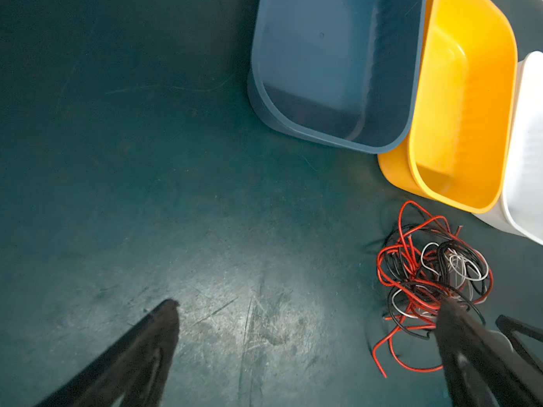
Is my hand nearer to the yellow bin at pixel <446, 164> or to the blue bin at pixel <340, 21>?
blue bin
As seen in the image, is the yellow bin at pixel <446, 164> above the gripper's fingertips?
yes
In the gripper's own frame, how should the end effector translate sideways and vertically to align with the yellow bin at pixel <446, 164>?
right: 19.8 cm, then down: 7.2 cm
